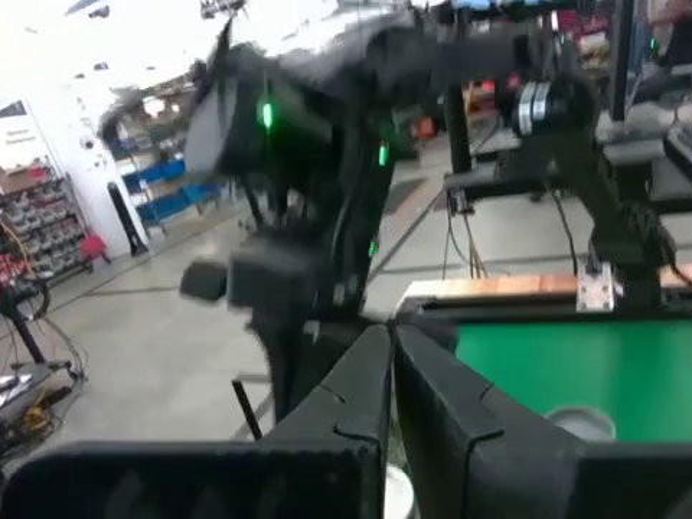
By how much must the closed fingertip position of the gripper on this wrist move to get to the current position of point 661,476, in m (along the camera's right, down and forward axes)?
(0.013, -0.003, -0.074)

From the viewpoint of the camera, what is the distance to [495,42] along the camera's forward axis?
14.43 inches

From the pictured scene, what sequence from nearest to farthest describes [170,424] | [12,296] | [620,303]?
[620,303] → [170,424] → [12,296]

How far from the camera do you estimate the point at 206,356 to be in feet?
9.703

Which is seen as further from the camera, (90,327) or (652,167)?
(90,327)

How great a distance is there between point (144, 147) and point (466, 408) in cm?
658.3

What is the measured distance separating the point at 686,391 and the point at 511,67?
1.361ft

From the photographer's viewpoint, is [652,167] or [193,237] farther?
[193,237]

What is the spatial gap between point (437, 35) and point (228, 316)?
3344 millimetres

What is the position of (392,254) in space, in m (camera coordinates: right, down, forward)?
(0.375, -0.040, 3.766)

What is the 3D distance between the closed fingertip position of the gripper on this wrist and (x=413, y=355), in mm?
22

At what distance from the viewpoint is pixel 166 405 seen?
2.526m

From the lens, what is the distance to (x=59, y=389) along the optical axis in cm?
296.4

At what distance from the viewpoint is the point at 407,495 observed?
0.313 meters

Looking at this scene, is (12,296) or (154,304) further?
(154,304)

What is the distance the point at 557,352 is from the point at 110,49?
6376 mm

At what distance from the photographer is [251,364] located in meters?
2.710

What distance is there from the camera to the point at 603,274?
2.472 feet

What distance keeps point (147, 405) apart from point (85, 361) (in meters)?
1.142

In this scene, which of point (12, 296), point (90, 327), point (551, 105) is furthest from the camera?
point (90, 327)

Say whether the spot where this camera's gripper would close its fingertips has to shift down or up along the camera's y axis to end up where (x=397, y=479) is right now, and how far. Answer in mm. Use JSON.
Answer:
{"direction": "down", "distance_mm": 135}

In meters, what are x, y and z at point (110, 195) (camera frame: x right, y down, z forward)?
(-2.945, -0.801, 5.824)

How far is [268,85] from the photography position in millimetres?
246

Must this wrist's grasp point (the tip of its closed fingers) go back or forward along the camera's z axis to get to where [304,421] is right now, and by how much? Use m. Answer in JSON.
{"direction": "back", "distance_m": 0.047}

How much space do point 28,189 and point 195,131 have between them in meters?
6.270

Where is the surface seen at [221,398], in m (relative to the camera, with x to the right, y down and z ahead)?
(-0.659, 0.735, 2.457)

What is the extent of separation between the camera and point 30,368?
3.091 metres
